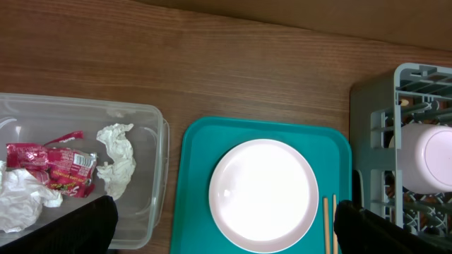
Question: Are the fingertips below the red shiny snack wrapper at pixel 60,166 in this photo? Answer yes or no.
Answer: Yes.

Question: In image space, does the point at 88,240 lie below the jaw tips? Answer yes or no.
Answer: Yes.

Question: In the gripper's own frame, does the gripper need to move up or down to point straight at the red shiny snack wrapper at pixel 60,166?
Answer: It's down.

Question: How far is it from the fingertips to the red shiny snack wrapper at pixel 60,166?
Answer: Distance is 38.2 cm.

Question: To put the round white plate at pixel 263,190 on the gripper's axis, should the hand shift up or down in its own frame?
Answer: You'd move down.

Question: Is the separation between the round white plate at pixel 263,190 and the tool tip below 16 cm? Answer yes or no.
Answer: No

